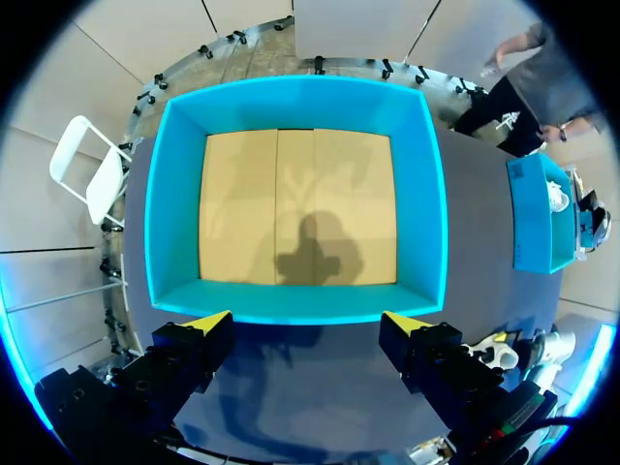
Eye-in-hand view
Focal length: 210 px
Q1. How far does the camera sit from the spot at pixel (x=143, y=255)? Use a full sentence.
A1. From the viewpoint of this photo, the spot at pixel (x=143, y=255) is 34.0cm away.

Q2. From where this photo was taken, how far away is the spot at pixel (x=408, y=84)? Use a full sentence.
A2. The spot at pixel (x=408, y=84) sits 111.5cm from the camera.

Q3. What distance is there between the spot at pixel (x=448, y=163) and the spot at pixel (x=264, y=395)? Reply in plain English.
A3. Straight-line distance, the spot at pixel (x=448, y=163) to the spot at pixel (x=264, y=395): 64.3cm.

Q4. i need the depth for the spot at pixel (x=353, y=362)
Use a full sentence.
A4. In this image, the depth of the spot at pixel (x=353, y=362) is roughly 34.5cm.

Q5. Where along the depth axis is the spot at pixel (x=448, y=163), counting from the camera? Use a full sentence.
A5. From the viewpoint of this photo, the spot at pixel (x=448, y=163) is 34.6cm away.

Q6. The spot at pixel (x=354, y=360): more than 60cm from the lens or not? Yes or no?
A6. no

